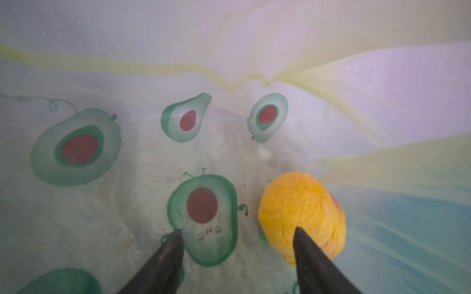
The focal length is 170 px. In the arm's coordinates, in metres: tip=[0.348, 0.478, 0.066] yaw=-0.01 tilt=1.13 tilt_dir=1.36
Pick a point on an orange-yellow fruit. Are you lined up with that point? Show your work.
Orange-yellow fruit: at (298, 203)
Going straight down, the gripper lands at: (212, 246)
Error right in the picture ≈ 0.044 m
Error up in the picture ≈ 0.020 m
Picture right, in the arm's axes = (cos(yaw), sin(yaw)) = (cos(-0.01), sin(-0.01)) = (1.000, -0.010)
Picture up, in the arm's axes = (-sin(yaw), cos(yaw)) = (0.010, 1.000)
Move = error right × picture right + error up × picture up = 0.044 × (1.000, -0.010) + 0.020 × (0.010, 1.000) = (0.044, 0.020) m
Goal = tip + move = (0.348, 0.478) + (0.044, 0.020) = (0.392, 0.498) m
Distance to move = √(0.044² + 0.020²) = 0.048 m
Lined up (within 0.02 m)? 0.048 ≥ 0.02, so no
